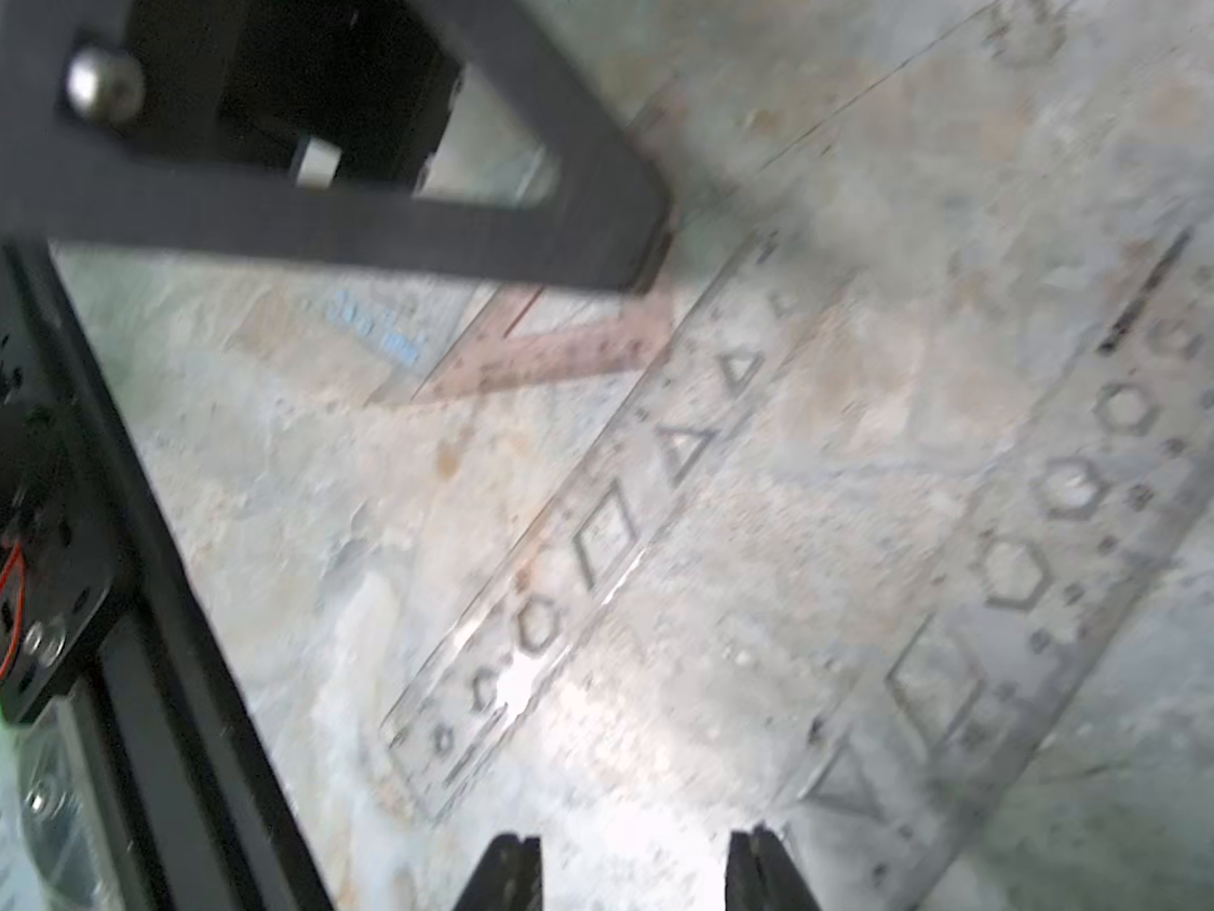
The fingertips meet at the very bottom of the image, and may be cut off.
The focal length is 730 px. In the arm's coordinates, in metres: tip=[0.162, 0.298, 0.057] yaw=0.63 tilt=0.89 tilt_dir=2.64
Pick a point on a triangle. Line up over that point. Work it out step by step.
Triangle: pixel (683, 443)
Where the gripper would land: (754, 820)
Offset right in the picture ≈ -0.012 m
Offset up in the picture ≈ 0.075 m
Picture right, in the arm's axes = (cos(yaw), sin(yaw)) = (cos(0.63), sin(0.63)) = (0.808, 0.589)
Picture up, in the arm's axes = (-sin(yaw), cos(yaw)) = (-0.589, 0.808)
Move = offset right · picture right + offset up · picture up = -0.012 · (0.808, 0.589) + 0.075 · (-0.589, 0.808) = (-0.054, 0.054) m
New position = tip + move = (0.162, 0.298) + (-0.054, 0.054) = (0.108, 0.352) m
Distance to move = √((-0.054)² + 0.054²) = 0.076 m
Lined up before moving (within 0.02 m)? 0.076 ≥ 0.02, so no
